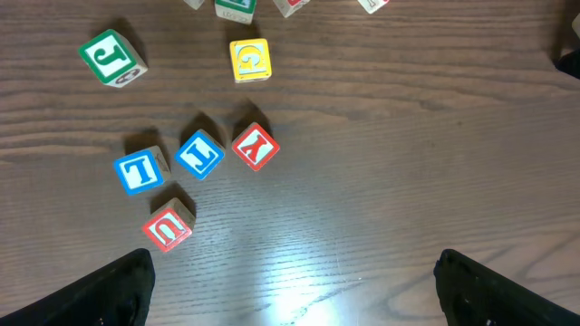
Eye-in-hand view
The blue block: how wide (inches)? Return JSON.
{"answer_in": 1.2}
